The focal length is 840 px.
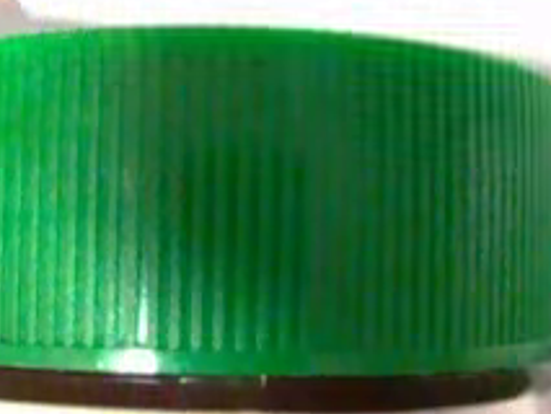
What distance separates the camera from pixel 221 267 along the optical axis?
0.061 metres

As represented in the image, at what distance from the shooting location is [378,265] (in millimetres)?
64

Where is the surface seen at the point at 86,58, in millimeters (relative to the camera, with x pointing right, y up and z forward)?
(-14, 11, 63)

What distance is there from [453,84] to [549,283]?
0.020 metres

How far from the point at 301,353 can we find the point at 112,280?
1.5cm

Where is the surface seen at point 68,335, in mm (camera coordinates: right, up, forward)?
(-15, -10, 61)

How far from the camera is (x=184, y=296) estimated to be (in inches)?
2.39

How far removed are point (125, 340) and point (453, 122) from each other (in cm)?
3.0

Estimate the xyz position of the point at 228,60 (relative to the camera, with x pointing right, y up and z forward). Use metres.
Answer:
(-0.004, 0.011, 0.063)

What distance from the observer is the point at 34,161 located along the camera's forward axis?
0.063 metres

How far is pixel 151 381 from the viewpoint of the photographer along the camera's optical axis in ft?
0.200

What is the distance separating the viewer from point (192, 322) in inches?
2.37

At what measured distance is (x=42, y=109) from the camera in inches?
2.50

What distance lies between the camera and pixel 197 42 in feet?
0.208

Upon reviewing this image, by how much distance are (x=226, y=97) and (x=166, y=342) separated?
18 mm

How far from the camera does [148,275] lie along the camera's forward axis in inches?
2.39
